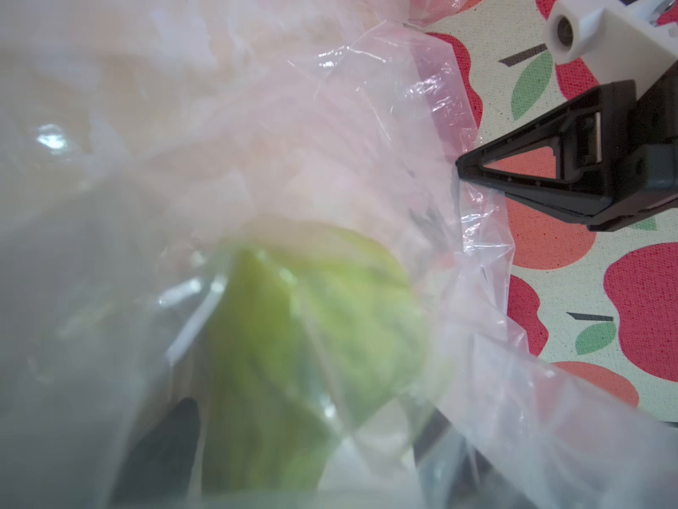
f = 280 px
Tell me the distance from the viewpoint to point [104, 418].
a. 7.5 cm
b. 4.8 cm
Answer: a.
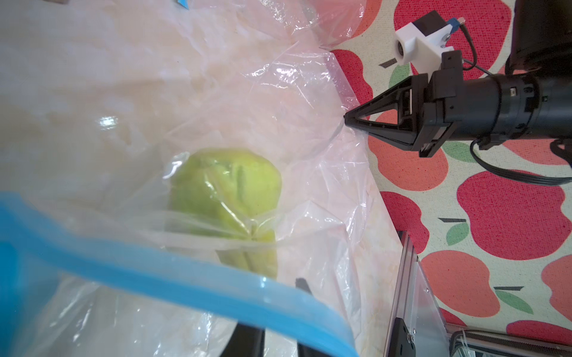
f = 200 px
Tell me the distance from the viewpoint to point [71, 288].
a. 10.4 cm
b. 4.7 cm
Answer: a.
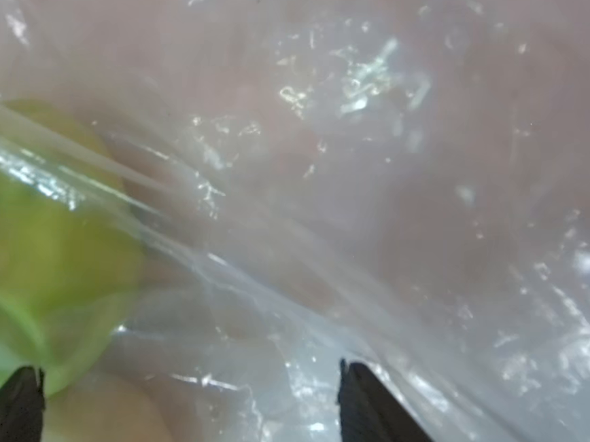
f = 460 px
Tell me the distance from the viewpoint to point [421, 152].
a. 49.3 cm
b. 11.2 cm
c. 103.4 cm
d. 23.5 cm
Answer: b.
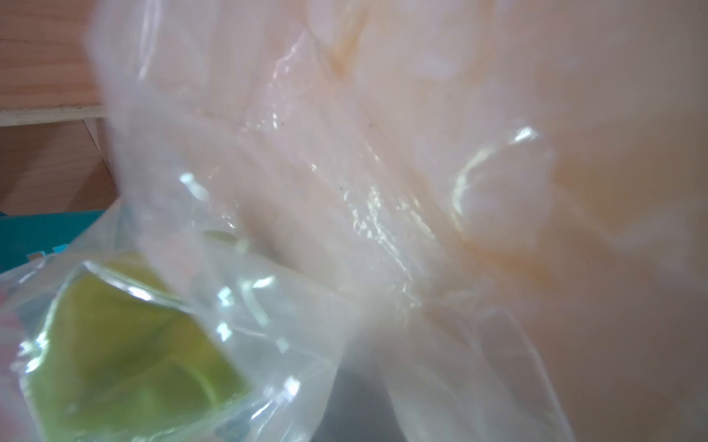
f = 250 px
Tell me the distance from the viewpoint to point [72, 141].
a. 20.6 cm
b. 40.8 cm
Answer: b.
